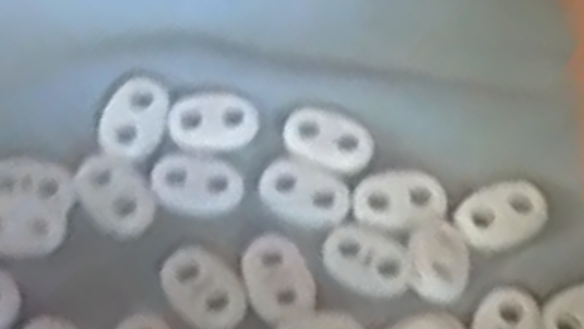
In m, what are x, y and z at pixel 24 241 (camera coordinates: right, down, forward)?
(-0.062, 0.018, 0.270)

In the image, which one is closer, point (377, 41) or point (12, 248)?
point (12, 248)

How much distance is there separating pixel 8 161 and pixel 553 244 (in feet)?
0.431

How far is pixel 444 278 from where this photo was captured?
0.258 metres

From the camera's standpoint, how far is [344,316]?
0.258 meters

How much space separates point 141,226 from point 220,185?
0.069 ft

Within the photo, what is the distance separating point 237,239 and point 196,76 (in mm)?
47

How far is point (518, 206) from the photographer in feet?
0.896

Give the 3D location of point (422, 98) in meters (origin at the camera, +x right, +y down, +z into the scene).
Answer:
(0.033, -0.016, 0.292)

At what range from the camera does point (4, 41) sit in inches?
11.77

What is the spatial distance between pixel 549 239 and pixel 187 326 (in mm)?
87

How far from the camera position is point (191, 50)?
297 millimetres

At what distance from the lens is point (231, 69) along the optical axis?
29.5 centimetres

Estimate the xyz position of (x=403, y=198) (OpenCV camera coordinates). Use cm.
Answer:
(2.6, 0.8, 27.4)

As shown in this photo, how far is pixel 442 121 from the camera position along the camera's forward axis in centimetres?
28.9

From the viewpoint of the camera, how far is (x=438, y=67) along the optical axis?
29.6cm

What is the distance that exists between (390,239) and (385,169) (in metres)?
0.020

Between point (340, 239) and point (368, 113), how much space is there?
3.7 cm

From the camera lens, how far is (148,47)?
0.976 feet

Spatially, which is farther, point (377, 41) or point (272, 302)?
point (377, 41)
